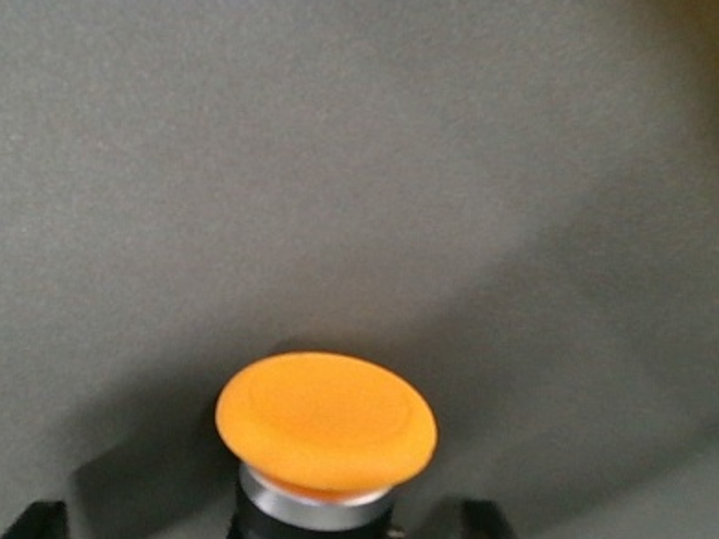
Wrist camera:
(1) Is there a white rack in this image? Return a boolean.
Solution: False
(2) Find the orange-yellow button. Give the pixel, then the depth in cm.
Solution: x=326, y=422, 12 cm
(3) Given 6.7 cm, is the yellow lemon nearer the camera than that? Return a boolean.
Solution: I don't see the yellow lemon anywhere in the frame.
